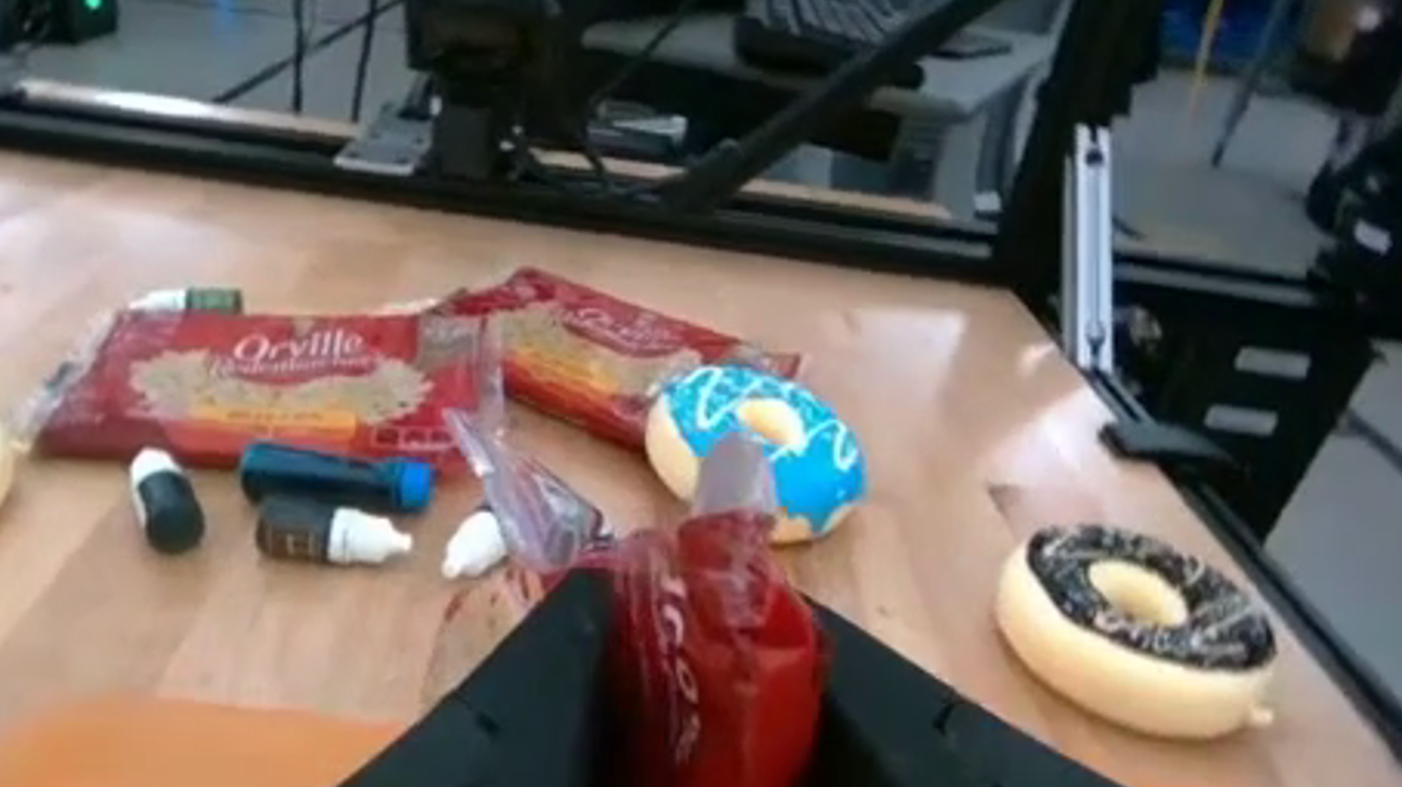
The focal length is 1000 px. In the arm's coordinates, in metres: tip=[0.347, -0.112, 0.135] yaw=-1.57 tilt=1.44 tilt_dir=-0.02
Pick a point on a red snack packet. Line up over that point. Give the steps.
Red snack packet: at (708, 652)
Spot straight below the gripper: below the picture
Offset right in the picture ≈ -0.002 m
Offset up in the picture ≈ -0.026 m, ignoring height (the point only appears above the landing spot because of the viewpoint)
Picture right, in the arm's axes = (cos(yaw), sin(yaw)) = (cos(-1.57), sin(-1.57)) = (0.001, -1.000)
Picture up, in the arm's axes = (-sin(yaw), cos(yaw)) = (1.000, 0.001)
Move = offset right × picture right + offset up × picture up = -0.002 × (0.001, -1.000) + (-0.026) × (1.000, 0.001) = (-0.026, 0.002) m
Target = tip + move = (0.347, -0.112) + (-0.026, 0.002) = (0.321, -0.110) m
Distance to move = √((-0.026)² + 0.002²) = 0.026 m
Lined up before moving (within 0.02 m)? 0.026 ≥ 0.02, so no
